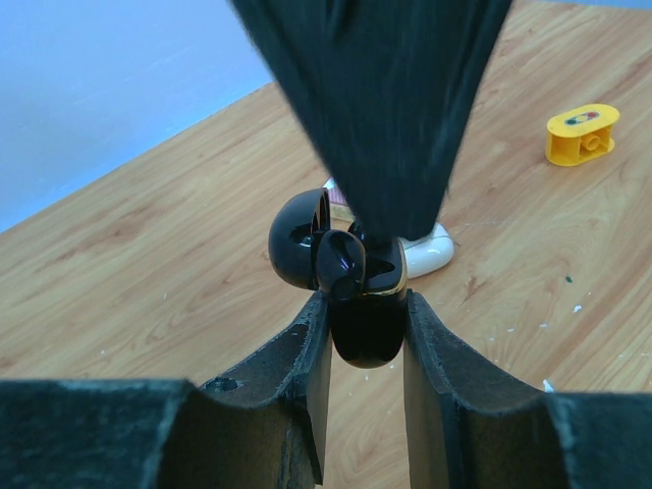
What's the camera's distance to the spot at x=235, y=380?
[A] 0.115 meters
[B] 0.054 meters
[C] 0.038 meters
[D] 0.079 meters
D
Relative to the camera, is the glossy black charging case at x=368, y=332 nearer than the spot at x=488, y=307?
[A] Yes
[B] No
A
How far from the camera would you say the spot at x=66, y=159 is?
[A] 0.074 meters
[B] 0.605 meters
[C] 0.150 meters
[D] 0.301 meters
B
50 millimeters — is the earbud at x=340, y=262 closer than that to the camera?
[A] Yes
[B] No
B
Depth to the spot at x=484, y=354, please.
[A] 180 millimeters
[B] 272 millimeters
B
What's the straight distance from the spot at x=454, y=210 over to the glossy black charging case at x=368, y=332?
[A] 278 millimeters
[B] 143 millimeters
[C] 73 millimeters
A
